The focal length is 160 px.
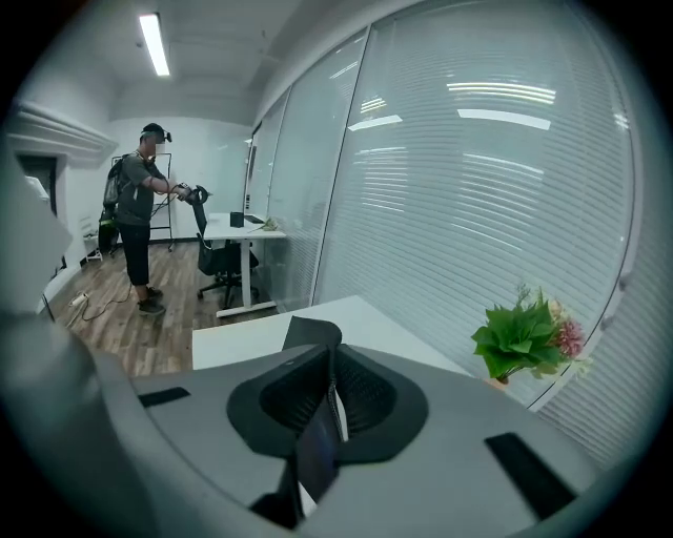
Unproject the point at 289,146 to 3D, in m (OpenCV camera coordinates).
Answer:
(-0.416, -1.095, 1.211)

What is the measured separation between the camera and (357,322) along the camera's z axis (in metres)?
0.533

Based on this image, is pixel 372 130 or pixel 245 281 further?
pixel 245 281

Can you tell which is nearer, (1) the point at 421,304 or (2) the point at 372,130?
(1) the point at 421,304

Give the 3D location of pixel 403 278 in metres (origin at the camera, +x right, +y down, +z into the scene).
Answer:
(0.248, 0.044, 0.556)

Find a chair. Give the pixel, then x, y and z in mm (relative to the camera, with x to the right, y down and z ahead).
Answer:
(216,257), at (-1108, -84, 1271)

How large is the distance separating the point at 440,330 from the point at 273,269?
1.540 meters

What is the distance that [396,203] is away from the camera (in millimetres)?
549

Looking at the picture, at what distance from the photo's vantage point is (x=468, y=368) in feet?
1.202

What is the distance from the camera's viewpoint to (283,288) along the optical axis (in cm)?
144.2

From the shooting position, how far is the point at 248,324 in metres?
0.416

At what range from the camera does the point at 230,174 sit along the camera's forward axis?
2915 millimetres

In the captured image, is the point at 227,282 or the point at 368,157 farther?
the point at 227,282

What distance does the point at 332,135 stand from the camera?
2.523 feet

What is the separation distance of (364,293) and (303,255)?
57.1 cm

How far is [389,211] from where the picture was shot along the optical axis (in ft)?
1.897

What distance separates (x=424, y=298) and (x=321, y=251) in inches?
23.97

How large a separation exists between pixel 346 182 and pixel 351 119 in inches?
14.34
